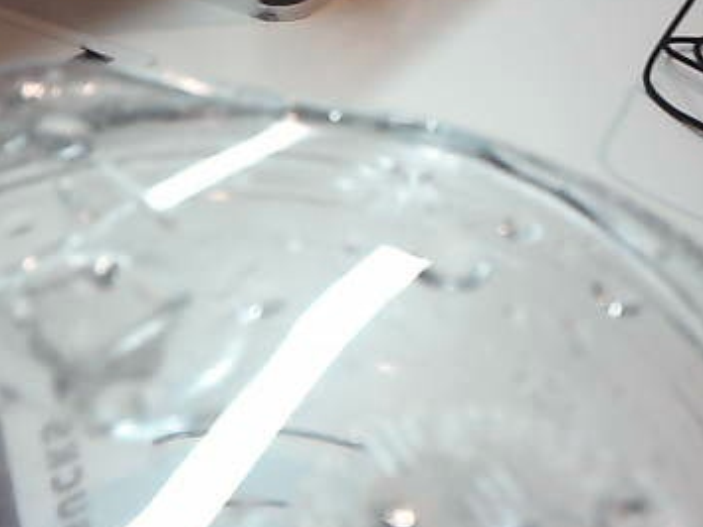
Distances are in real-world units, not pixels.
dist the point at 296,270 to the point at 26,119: 131 mm
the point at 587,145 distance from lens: 342 mm
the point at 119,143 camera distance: 319 mm
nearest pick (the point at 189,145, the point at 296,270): the point at 296,270
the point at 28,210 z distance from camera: 284 mm
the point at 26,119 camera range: 328 mm
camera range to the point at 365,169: 316 mm
